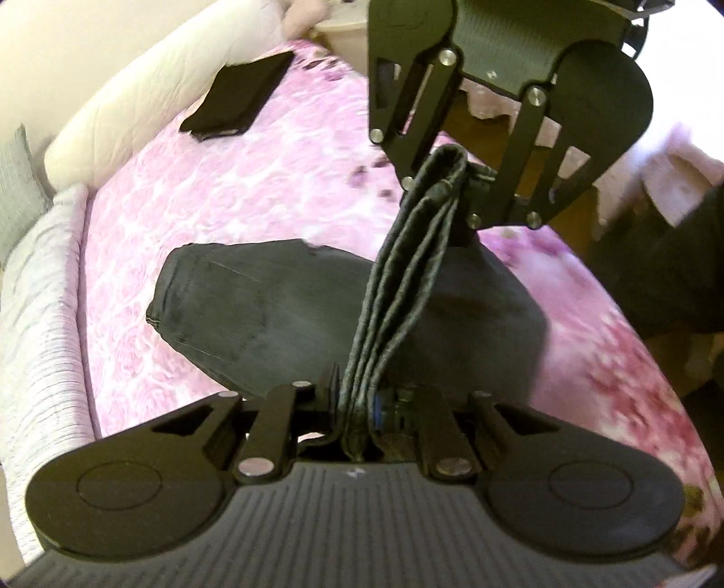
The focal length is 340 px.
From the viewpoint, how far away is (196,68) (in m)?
0.747

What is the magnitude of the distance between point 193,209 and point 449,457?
0.722 meters

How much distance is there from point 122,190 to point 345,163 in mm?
722

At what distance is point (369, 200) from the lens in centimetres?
50.4

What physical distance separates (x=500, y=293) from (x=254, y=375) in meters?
0.336

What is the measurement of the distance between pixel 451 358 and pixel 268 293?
26.7 centimetres

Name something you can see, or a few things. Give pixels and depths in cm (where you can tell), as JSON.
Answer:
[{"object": "folded black garment", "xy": [240, 97], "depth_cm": 70.3}, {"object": "pink floral blanket", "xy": [254, 190], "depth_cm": 59.8}, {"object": "leg hems", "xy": [398, 281]}, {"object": "white pillow", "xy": [150, 95], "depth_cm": 71.0}]

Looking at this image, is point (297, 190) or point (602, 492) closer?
point (602, 492)

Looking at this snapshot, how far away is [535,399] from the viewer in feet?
1.079

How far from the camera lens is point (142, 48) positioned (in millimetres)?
628

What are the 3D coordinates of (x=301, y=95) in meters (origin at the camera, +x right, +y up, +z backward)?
(-0.129, 0.457, -0.682)

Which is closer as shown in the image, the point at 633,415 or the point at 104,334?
the point at 633,415

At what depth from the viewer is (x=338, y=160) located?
559mm

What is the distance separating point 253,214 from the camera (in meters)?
0.575

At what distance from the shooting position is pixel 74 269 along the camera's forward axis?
667 mm

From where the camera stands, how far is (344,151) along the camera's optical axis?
0.564 meters

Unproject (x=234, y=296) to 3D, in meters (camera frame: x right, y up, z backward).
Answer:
(-0.186, -0.005, -0.490)

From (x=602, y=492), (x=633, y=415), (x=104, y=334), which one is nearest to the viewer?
(x=602, y=492)
